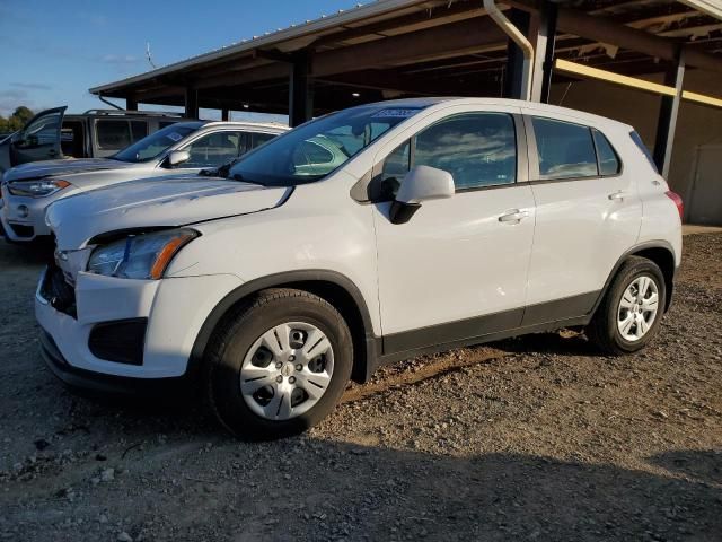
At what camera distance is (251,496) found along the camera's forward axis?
8.53ft

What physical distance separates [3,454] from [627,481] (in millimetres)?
2979

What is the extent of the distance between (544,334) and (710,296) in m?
2.74

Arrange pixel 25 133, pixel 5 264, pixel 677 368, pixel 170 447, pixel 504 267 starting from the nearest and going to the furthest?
pixel 170 447 → pixel 504 267 → pixel 677 368 → pixel 5 264 → pixel 25 133

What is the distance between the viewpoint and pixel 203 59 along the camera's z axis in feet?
44.7

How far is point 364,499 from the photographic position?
8.52 ft

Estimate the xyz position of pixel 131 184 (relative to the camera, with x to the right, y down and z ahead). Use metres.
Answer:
(-1.39, -0.52, 3.58)

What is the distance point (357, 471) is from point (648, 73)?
1422 centimetres

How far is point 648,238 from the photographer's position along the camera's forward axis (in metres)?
4.40

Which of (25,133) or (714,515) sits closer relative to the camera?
(714,515)

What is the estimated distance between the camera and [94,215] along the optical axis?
2.90 m

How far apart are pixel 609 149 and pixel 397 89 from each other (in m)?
11.7

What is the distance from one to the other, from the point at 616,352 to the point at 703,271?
4540mm

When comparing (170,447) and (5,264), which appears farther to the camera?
(5,264)

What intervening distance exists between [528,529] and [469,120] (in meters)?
2.32

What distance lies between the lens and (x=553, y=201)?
150 inches

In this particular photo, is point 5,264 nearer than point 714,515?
No

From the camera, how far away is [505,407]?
3.56 metres

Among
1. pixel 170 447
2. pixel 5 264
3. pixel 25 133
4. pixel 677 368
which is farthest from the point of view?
pixel 25 133

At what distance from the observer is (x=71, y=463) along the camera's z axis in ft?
9.21

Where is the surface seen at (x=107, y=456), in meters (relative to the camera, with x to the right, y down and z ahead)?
(-1.23, 0.90, 2.88)

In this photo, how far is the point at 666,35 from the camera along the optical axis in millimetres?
9250

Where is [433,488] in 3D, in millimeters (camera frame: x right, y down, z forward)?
(330, 986, 2693)
